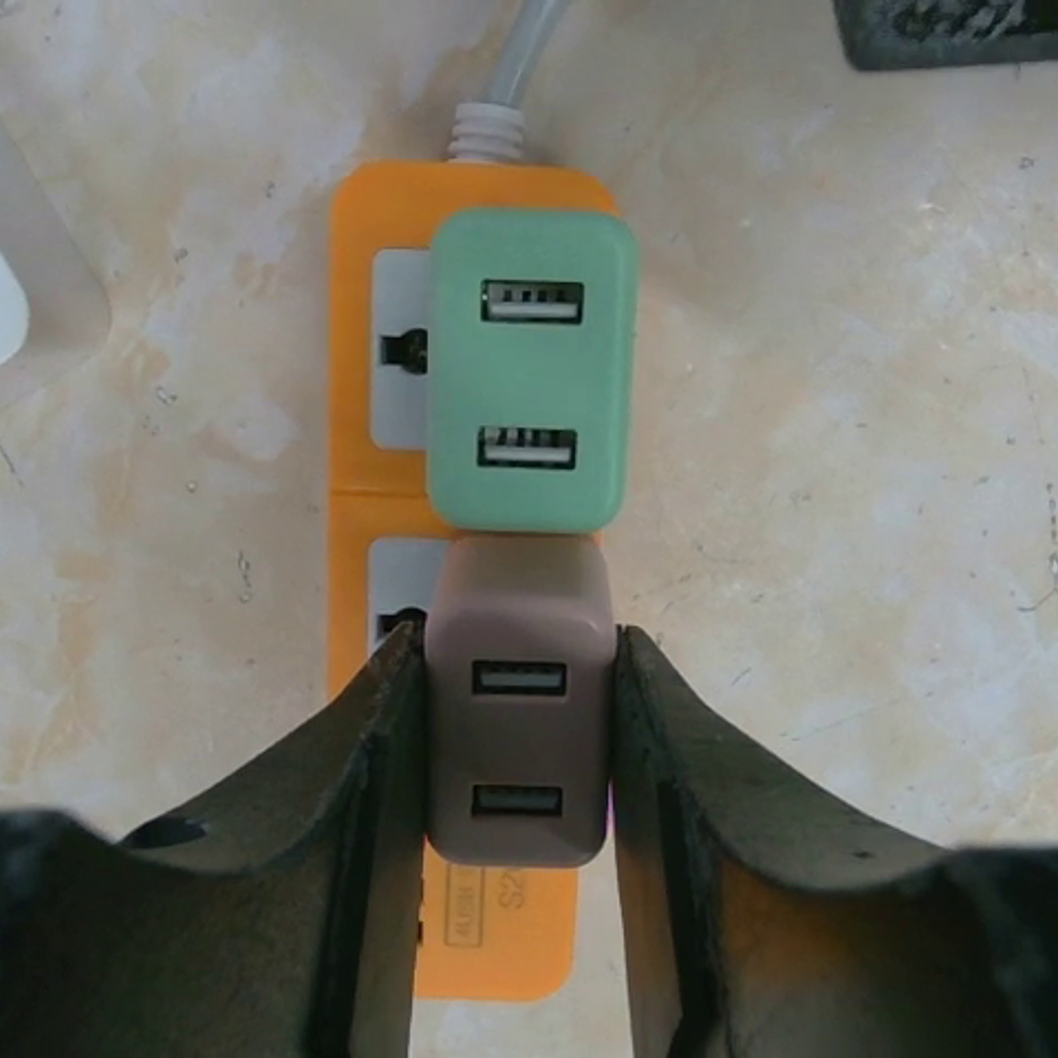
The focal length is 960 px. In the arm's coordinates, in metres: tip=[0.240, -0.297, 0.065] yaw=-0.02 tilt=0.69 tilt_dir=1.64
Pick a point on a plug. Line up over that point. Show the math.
Plug: pixel (523, 629)
Where the gripper would land: (522, 652)
Offset right in the image: about 0.002 m
Offset up in the image: about 0.011 m
Image right, in the arm's axes = (cos(yaw), sin(yaw)) = (cos(-0.02), sin(-0.02)) = (1.000, -0.020)
Image up, in the arm's axes = (-sin(yaw), cos(yaw)) = (0.020, 1.000)
Move = offset right * image right + offset up * image up = 0.002 * (1.000, -0.020) + 0.011 * (0.020, 1.000) = (0.002, 0.011) m
Goal = tip + move = (0.240, -0.297) + (0.002, 0.011) = (0.242, -0.286) m
Length of the move = sqrt(0.002^2 + 0.011^2) = 0.011 m
Lined up before the move (within 0.02 m)? 0.011 < 0.02, so yes
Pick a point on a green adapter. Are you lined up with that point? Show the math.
Green adapter: pixel (530, 265)
Where the gripper would land: (522, 652)
Offset right in the image: about 0.002 m
Offset up in the image: about 0.057 m
Image right, in the arm's axes = (cos(yaw), sin(yaw)) = (cos(-0.02), sin(-0.02)) = (1.000, -0.020)
Image up, in the arm's axes = (-sin(yaw), cos(yaw)) = (0.020, 1.000)
Move = offset right * image right + offset up * image up = 0.002 * (1.000, -0.020) + 0.057 * (0.020, 1.000) = (0.003, 0.057) m
Goal = tip + move = (0.240, -0.297) + (0.003, 0.057) = (0.243, -0.240) m
Length of the move = sqrt(0.003^2 + 0.057^2) = 0.057 m
Lined up (within 0.02 m)? 0.057 >= 0.02, so no
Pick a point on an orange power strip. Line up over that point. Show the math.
Orange power strip: pixel (497, 913)
Where the gripper would land: (522, 652)
Offset right in the image: about -0.006 m
Offset up in the image: about -0.061 m
Image right, in the arm's axes = (cos(yaw), sin(yaw)) = (cos(-0.02), sin(-0.02)) = (1.000, -0.020)
Image up, in the arm's axes = (-sin(yaw), cos(yaw)) = (0.020, 1.000)
Move = offset right * image right + offset up * image up = -0.006 * (1.000, -0.020) + (-0.061) * (0.020, 1.000) = (-0.007, -0.061) m
Goal = tip + move = (0.240, -0.297) + (-0.007, -0.061) = (0.233, -0.358) m
Length of the move = sqrt((-0.007)^2 + (-0.061)^2) = 0.061 m
Lined up before the move (within 0.02 m)? 0.061 >= 0.02, so no
